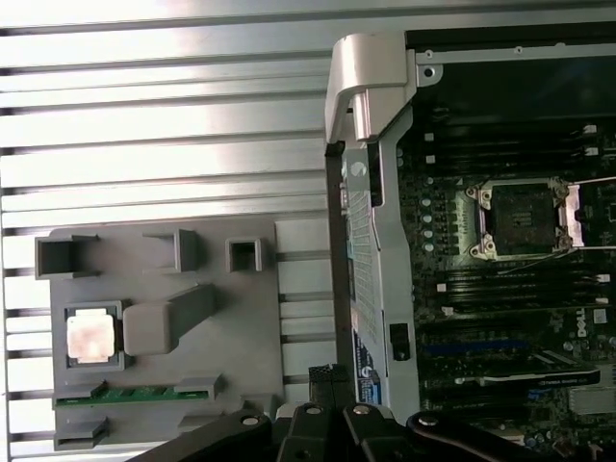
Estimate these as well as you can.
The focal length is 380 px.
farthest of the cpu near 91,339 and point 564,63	The cpu near 91,339.
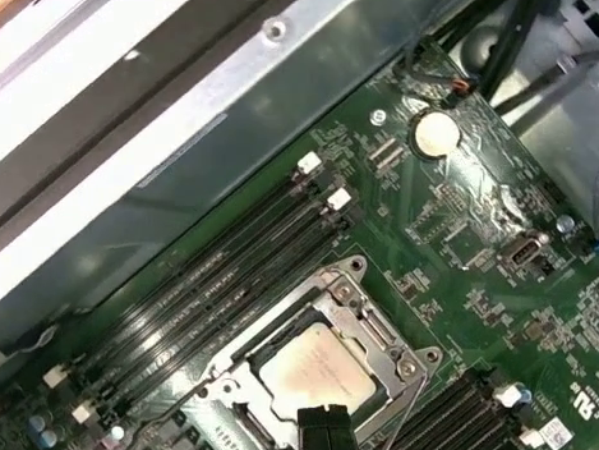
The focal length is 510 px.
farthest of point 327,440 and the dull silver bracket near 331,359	The dull silver bracket near 331,359.
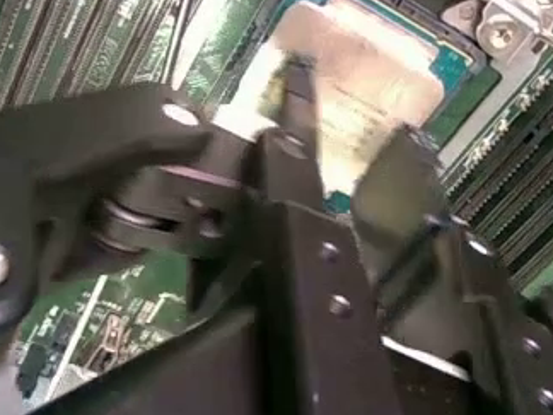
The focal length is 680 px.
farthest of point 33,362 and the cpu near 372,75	Point 33,362.
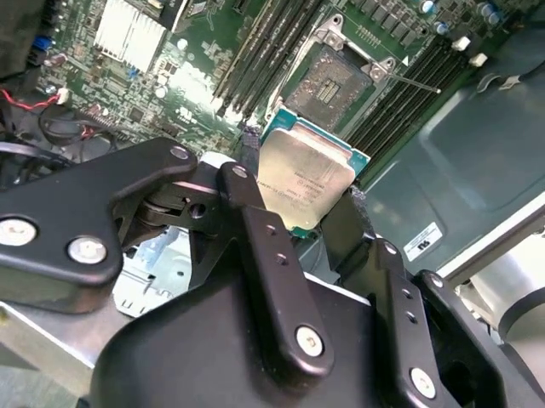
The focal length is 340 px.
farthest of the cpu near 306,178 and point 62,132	Point 62,132.
